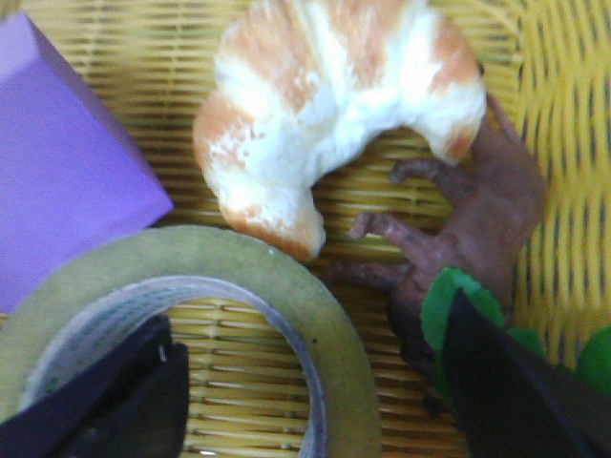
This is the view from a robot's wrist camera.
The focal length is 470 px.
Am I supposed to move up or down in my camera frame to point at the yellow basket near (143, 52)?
up
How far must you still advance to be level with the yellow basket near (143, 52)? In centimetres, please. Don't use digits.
twelve centimetres
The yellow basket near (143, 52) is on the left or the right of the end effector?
left
